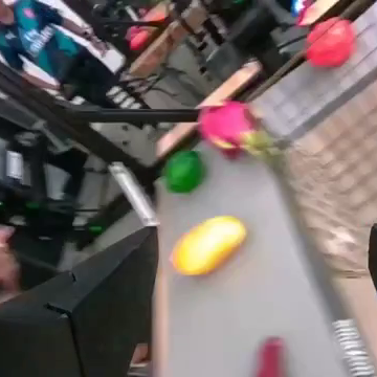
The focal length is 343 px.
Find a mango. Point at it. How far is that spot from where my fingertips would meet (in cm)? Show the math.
Where the fingertips would meet: at (269, 245), depth: about 10.9 cm
Mango: at (210, 243), depth: about 45.9 cm
Forward = object depth - fingertip depth = 45.9 - 10.9 = 35.0 cm
Right of the fingertips: about -4.5 cm
Down from the fingertips: about 5.7 cm
Total distance = sqrt(forward^2 + right^2 + down^2) = sqrt(35.0^2 + (-4.5)^2 + 5.7^2) = 35.7 cm
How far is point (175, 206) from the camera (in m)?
0.664
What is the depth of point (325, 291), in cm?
36.1
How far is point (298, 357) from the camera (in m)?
0.341
